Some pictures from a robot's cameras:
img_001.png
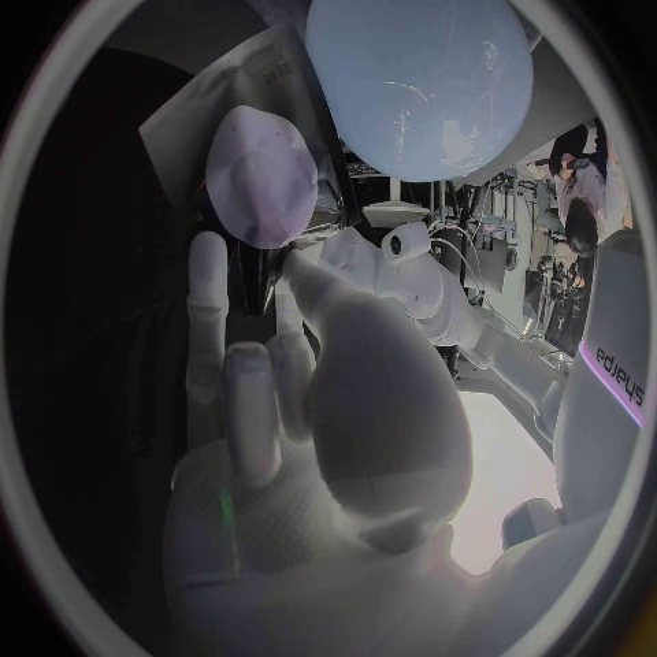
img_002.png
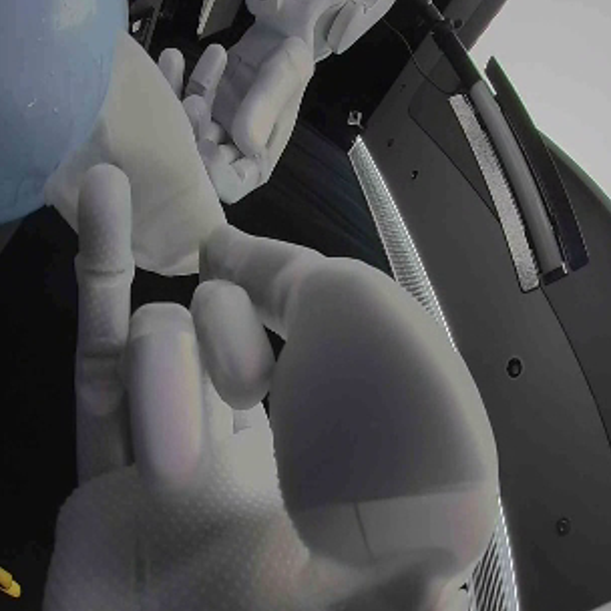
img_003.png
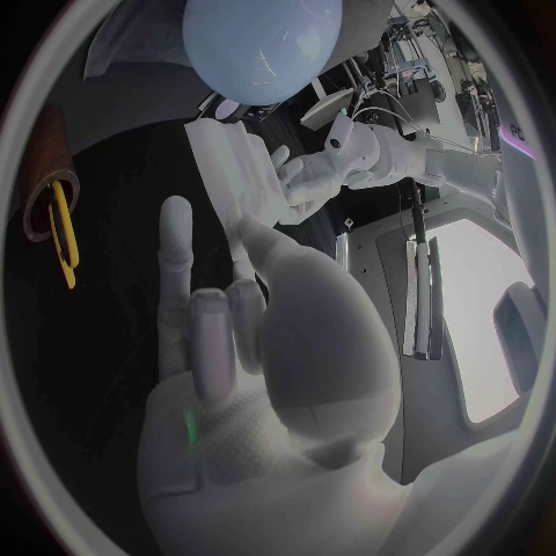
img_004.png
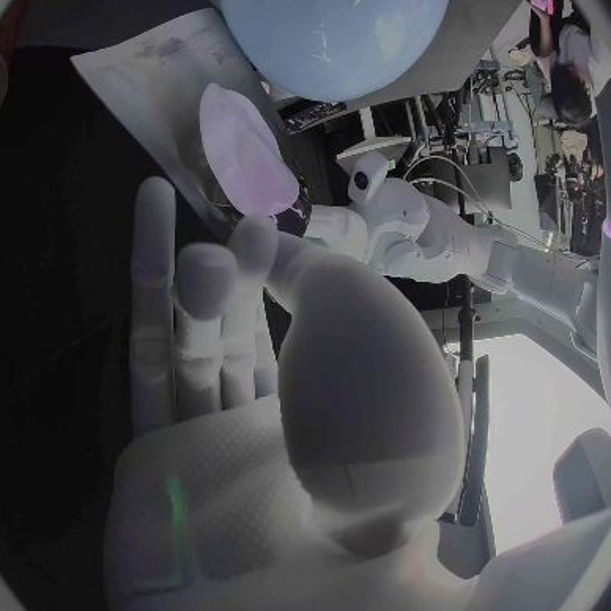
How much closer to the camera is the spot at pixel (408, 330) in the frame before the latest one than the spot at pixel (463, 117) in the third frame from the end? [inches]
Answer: 3.1
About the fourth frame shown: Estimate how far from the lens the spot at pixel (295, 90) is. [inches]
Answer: 5.1
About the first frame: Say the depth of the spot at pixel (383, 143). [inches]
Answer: 3.7
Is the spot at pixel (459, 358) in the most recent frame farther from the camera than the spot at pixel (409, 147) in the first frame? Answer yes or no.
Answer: yes
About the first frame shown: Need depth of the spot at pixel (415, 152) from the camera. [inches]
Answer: 3.6
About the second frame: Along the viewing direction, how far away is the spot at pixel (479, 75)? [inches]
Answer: 17.1
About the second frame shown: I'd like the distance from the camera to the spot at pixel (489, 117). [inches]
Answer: 16.9
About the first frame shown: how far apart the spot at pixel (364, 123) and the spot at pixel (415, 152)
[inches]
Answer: 1.4
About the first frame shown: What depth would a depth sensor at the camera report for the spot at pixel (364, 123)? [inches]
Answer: 3.4
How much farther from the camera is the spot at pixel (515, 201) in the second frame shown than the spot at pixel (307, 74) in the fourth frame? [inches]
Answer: 11.9
